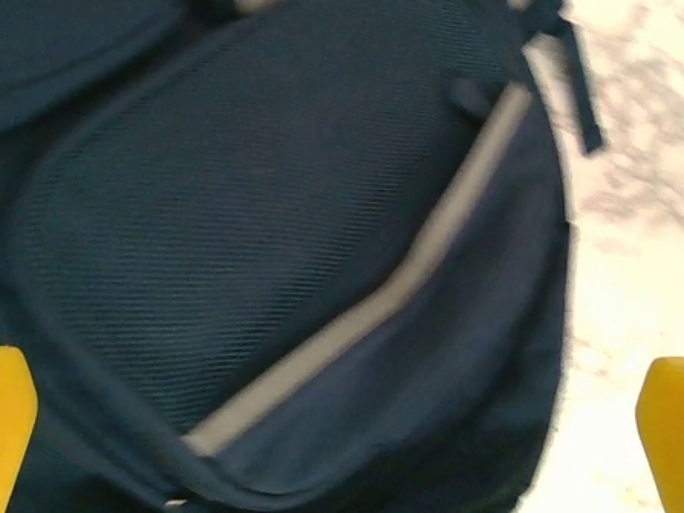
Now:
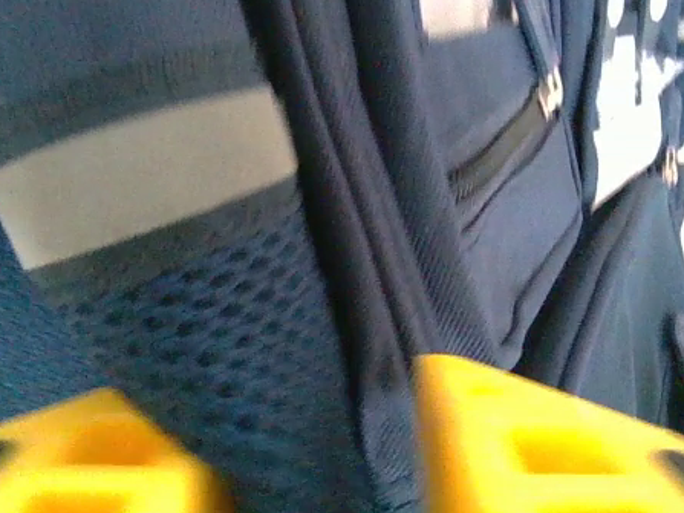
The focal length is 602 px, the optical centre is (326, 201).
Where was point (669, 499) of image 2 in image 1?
on the gripper
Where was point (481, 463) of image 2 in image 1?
on the gripper
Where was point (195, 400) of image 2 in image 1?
on the gripper
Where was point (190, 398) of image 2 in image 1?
on the gripper
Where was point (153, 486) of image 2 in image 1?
on the gripper
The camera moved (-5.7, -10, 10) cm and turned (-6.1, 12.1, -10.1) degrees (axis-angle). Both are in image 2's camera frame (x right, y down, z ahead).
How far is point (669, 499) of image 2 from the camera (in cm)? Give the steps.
Same point in image 1: it moves with the camera, so can't triangulate
Estimated depth ≈ 5.5 cm
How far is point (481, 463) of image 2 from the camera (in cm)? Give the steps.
Same point in image 1: it moves with the camera, so can't triangulate
Estimated depth ≈ 6.1 cm
